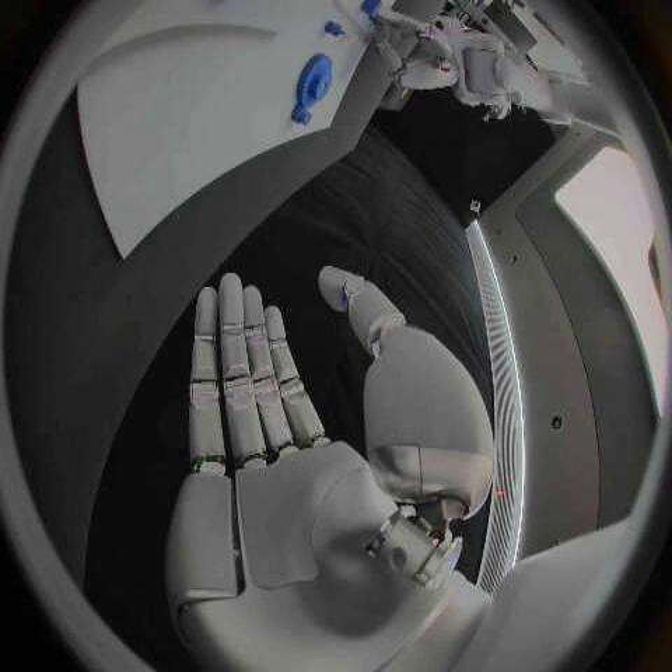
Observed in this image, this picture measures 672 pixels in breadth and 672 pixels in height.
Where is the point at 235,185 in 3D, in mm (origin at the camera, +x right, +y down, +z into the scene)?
(-113, -143, 180)

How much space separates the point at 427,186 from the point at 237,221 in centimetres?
292.7

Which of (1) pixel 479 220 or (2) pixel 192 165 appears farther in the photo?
(1) pixel 479 220

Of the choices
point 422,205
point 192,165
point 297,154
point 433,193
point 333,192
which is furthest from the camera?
point 433,193

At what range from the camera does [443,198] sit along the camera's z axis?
7.789 feet

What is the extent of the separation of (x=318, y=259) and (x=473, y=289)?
1.833 meters

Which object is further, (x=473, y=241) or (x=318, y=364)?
(x=473, y=241)

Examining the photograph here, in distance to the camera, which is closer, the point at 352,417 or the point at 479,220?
the point at 352,417

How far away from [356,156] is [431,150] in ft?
5.506

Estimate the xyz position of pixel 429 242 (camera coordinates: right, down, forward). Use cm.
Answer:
(81.6, -61.6, 137.0)

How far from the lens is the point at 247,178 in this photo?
19.2 cm

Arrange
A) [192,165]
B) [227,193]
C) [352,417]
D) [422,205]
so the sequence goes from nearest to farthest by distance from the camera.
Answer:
1. [192,165]
2. [227,193]
3. [352,417]
4. [422,205]

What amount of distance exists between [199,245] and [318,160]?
35.0 cm

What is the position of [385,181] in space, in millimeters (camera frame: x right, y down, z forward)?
(486, -1094, 1416)

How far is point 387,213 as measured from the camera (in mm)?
1180

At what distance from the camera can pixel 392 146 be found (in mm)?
2145

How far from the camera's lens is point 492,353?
4.411 ft

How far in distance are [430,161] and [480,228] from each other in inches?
44.78

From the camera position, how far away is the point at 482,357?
1.220m

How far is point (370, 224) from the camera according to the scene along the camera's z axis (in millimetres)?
1012

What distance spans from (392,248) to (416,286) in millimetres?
227

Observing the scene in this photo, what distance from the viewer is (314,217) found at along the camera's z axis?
0.811 meters

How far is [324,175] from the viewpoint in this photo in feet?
3.216
